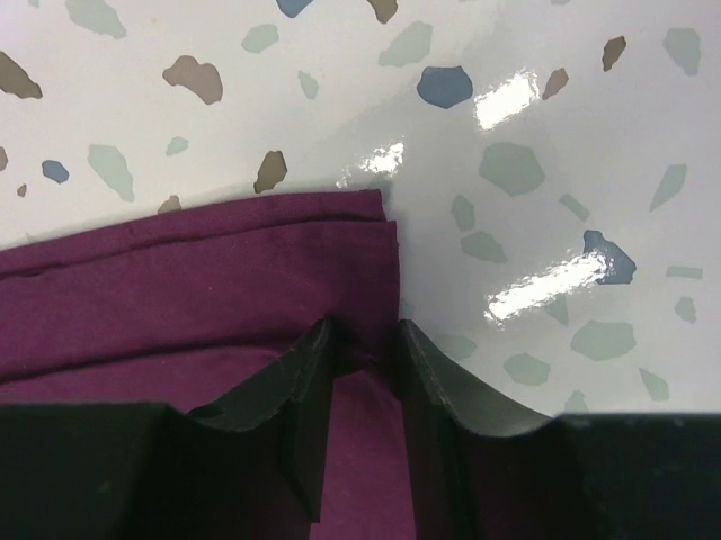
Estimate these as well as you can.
depth of the spot at (597, 198) ... 0.133m
depth reading for the spot at (44, 56) ... 0.138m
closer one (the spot at (357, 396), the spot at (204, 104)) ... the spot at (204, 104)
the spot at (587, 363) depth value ... 0.150m
the spot at (112, 313) z distance from camera ... 0.155m
depth to the spot at (105, 289) ... 0.153m
3D dist the spot at (112, 313) to the spot at (44, 56) ... 0.085m
true distance the spot at (587, 363) to the spot at (105, 289) ... 0.168m
